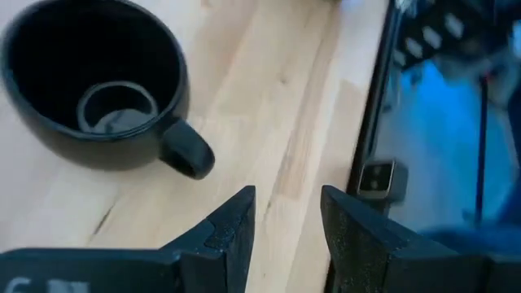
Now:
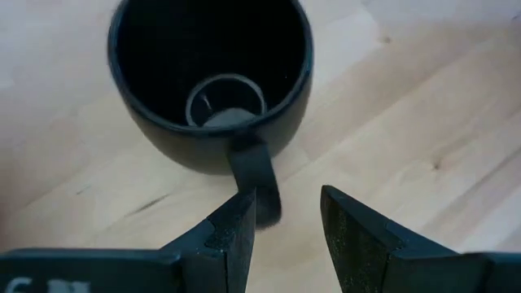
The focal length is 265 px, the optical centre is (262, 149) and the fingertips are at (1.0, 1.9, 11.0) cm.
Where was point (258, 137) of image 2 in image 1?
[172, 118]
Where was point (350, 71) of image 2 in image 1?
[197, 37]
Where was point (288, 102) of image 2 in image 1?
[181, 89]
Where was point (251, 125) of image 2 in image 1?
[162, 117]
